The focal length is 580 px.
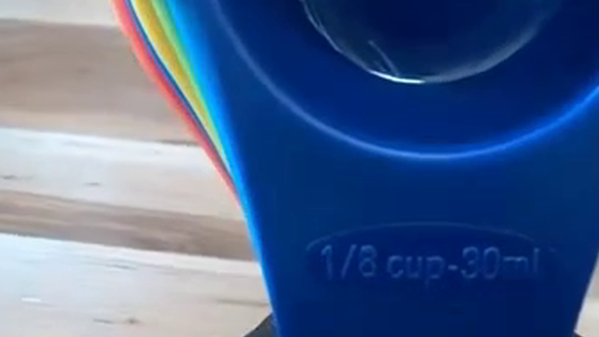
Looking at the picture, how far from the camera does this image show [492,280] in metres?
0.066

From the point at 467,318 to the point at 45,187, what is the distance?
220mm

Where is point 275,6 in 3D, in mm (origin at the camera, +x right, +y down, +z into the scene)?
(-2, -18, 66)

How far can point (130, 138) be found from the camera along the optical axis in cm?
24.4

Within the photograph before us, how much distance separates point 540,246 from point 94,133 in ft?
0.702

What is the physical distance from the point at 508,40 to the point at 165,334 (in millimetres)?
209

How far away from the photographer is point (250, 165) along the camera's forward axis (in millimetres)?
67

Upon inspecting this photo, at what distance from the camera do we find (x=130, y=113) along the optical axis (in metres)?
0.244

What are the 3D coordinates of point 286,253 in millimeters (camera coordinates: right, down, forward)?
(-1, 10, 69)

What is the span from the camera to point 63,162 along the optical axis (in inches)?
9.76

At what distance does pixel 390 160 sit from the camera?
0.208ft

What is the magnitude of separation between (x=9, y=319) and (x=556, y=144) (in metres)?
0.253

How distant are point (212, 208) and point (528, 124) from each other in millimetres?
187

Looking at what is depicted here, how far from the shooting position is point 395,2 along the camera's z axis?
0.066 m

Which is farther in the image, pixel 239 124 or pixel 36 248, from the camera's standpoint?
pixel 36 248

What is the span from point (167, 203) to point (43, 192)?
0.053 metres

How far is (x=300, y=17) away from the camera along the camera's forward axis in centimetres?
6.7

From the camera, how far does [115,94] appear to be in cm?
24.5

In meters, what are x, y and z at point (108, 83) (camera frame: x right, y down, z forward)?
(-0.077, -0.034, 0.245)

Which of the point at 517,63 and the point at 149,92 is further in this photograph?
the point at 149,92

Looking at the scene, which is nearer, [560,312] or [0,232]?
[560,312]
